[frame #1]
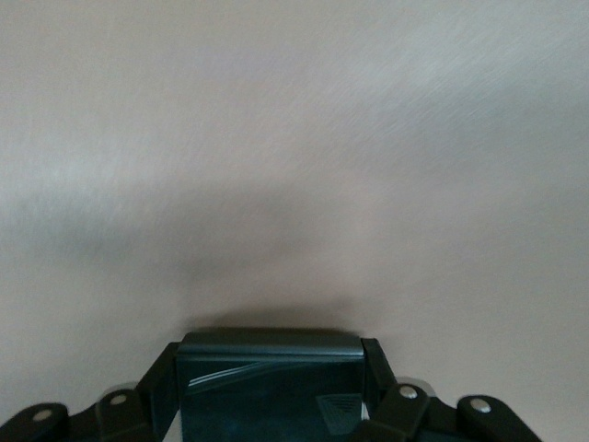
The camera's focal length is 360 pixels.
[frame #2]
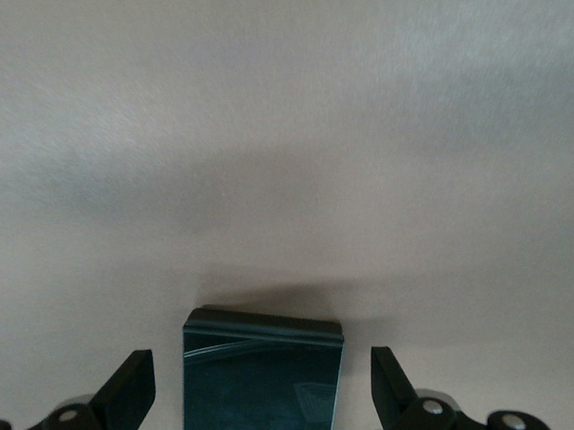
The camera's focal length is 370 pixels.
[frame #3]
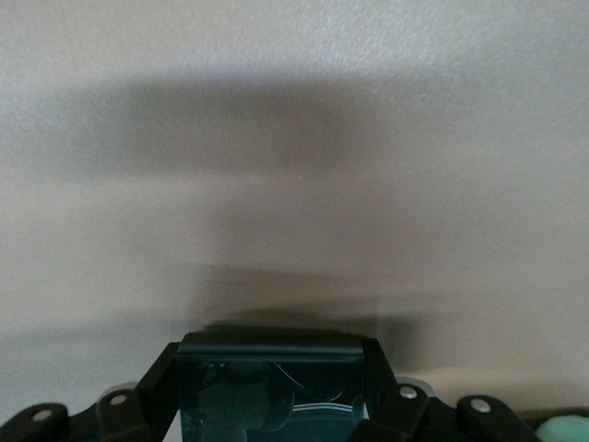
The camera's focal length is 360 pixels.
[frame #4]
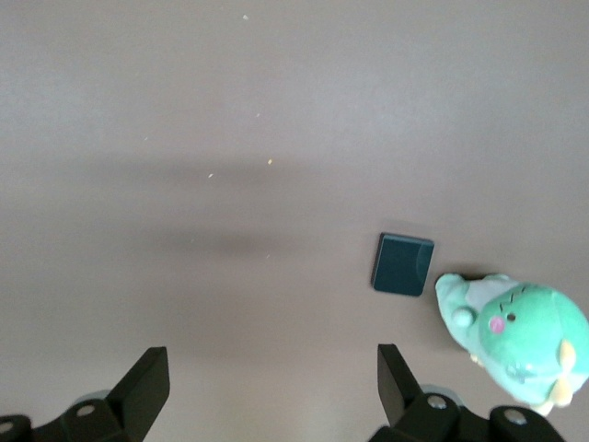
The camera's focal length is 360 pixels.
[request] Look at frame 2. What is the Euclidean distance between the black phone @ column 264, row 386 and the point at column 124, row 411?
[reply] 2.3 inches
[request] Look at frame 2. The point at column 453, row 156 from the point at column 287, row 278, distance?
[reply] 3.4 inches
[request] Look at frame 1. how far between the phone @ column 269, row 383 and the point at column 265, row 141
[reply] 3.6 inches
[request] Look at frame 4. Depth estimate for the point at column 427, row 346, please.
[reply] 20.8 inches
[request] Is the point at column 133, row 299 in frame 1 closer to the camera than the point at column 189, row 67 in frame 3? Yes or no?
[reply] no
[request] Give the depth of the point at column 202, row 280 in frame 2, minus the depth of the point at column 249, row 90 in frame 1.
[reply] 1.3 inches
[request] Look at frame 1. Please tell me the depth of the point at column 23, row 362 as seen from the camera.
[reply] 6.0 inches
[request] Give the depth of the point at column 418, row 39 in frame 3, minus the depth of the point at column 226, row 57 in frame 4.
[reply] -13.4 inches
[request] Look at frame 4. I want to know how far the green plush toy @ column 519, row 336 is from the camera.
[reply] 13.6 inches
